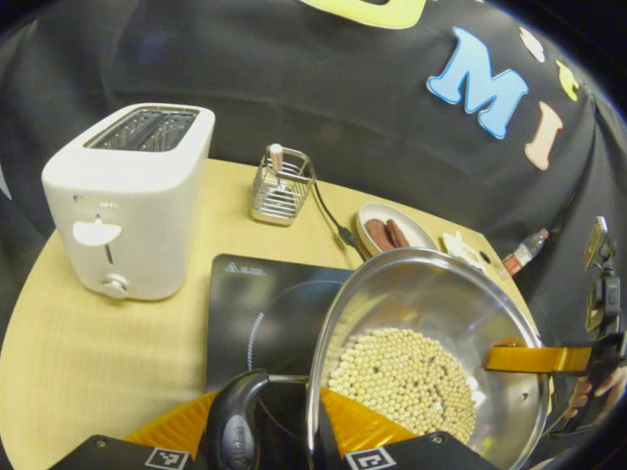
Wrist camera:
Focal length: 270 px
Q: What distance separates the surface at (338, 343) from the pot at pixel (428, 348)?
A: 0.125 m
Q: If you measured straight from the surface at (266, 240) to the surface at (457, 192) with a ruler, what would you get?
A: 0.601 m
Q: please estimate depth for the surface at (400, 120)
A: 0.491 m
